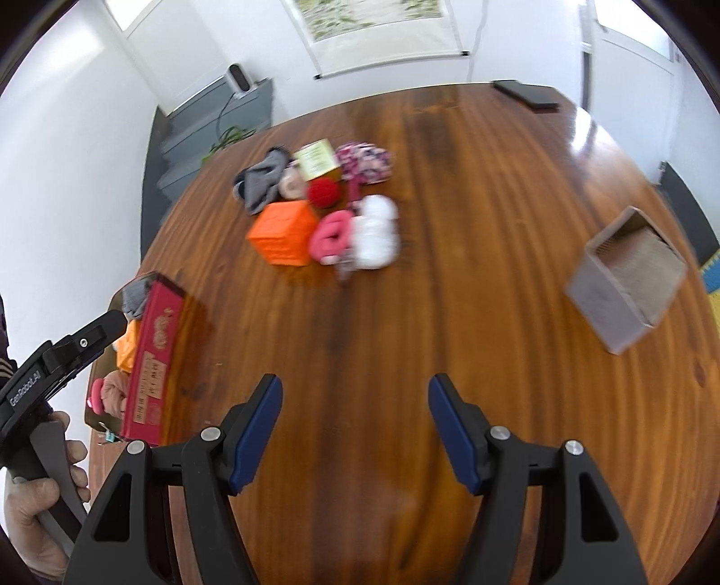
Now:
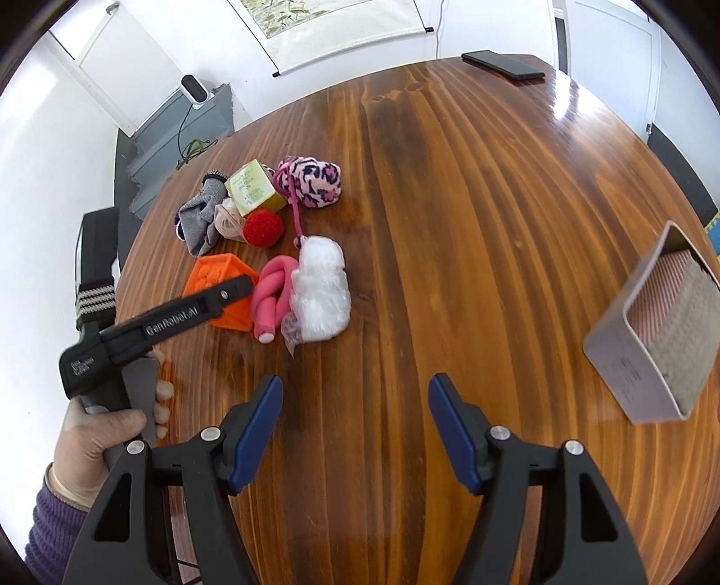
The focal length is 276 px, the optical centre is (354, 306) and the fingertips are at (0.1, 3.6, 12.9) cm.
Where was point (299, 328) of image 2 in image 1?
[354, 258]
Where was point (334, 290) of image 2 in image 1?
[386, 233]
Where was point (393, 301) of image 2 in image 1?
[425, 249]
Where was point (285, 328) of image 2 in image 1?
[340, 260]
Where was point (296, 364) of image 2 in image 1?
[346, 289]
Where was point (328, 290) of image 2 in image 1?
[382, 232]
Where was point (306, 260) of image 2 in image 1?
[365, 211]
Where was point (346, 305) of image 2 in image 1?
[396, 244]
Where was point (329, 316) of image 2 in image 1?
[381, 250]
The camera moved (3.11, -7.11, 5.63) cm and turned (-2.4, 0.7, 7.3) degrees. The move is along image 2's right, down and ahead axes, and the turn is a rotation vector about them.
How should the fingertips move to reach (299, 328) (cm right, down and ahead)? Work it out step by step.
Same point in image 1: (354, 258)
Lens distortion: small
With the camera's turn undone = (354, 258) rotated by (2.4, -0.7, -7.3) degrees = (344, 247)
Shift in y = 247 − 328 = -81 px
Pixels from centre = 247 − 306 = -59 px
Depth = (focal length × move down − pixels from centre × move ahead) ÷ shift = (276 × (-7.11) − (-59) × 5.63) ÷ (-81) = (-1962.36 − (-332.17)) ÷ (-81) = -1630.19 ÷ (-81) = 20.1 cm
Right of the camera = (x − centre x) × depth ÷ focal length = (299 − 354) × 20.1 ÷ 276 = -4.0 cm
Down from the camera = (y − centre y) × depth ÷ focal length = (328 − 306) × 20.1 ÷ 276 = 1.6 cm
Offset = (right, down, depth) − fingertips = (-4.0, 1.6, 20.1) − (0.1, 3.6, 12.9) = (-4.1, -2.0, 7.2) cm
If I closed now, would that point be between the fingertips? no
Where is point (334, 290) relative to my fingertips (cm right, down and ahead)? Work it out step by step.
Same point in image 1: (386, 233)
Lens distortion: small
With the camera's turn undone = (386, 233) rotated by (2.4, -0.7, -7.3) degrees = (373, 217)
Shift in y = 217 − 290 = -73 px
Pixels from centre = 217 − 306 = -89 px
Depth = (focal length × move down − pixels from centre × move ahead) ÷ shift = (276 × (-7.11) − (-89) × 5.63) ÷ (-73) = (-1962.36 − (-501.07)) ÷ (-73) = -1461.29 ÷ (-73) = 20.0 cm
Right of the camera = (x − centre x) × depth ÷ focal length = (334 − 354) × 20.0 ÷ 276 = -1.4 cm
Down from the camera = (y − centre y) × depth ÷ focal length = (290 − 306) × 20.0 ÷ 276 = -1.2 cm
Offset = (right, down, depth) − fingertips = (-1.4, -1.2, 20.0) − (0.1, 3.6, 12.9) = (-1.5, -4.8, 7.1) cm
If I closed now, would that point be between the fingertips? no
